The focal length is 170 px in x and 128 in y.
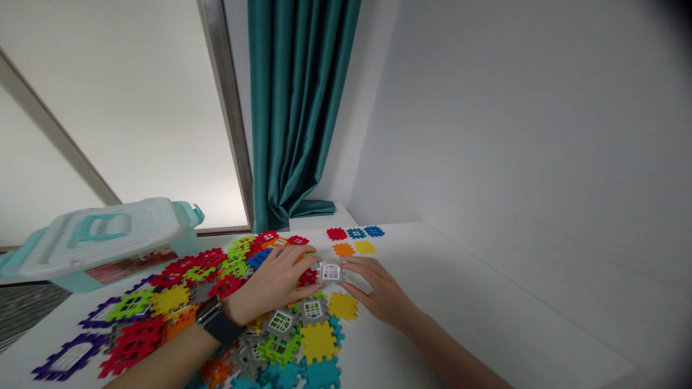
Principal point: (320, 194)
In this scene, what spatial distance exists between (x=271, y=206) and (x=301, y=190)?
23.0cm

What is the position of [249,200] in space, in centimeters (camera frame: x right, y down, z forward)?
(-47.2, 5.6, 112.7)

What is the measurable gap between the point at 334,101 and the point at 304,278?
2.749 ft

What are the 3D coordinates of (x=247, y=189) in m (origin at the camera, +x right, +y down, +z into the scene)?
(-0.454, -0.039, 1.065)

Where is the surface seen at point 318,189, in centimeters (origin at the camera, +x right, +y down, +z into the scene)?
(-0.6, -4.3, 117.6)

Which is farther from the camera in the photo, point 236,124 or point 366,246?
point 236,124

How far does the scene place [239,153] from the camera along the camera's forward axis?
913 millimetres

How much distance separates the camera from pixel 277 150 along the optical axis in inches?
31.32

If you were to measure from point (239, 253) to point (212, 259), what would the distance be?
60 millimetres

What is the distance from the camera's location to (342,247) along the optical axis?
0.478 meters

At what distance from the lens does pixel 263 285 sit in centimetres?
25.1

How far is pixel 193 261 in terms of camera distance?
15.64 inches

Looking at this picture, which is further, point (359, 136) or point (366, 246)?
point (359, 136)

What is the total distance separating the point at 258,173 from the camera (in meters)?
0.854

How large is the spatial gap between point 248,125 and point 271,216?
74.5 centimetres

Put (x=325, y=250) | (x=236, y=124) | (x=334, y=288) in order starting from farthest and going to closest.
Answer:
(x=236, y=124), (x=325, y=250), (x=334, y=288)

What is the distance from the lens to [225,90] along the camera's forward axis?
72.4 centimetres

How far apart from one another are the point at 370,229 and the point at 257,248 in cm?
35.3

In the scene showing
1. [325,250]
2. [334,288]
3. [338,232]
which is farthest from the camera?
[338,232]

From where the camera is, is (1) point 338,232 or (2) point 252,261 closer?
(2) point 252,261

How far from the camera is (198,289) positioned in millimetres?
326

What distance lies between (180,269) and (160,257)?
0.188ft

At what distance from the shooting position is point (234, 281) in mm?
335
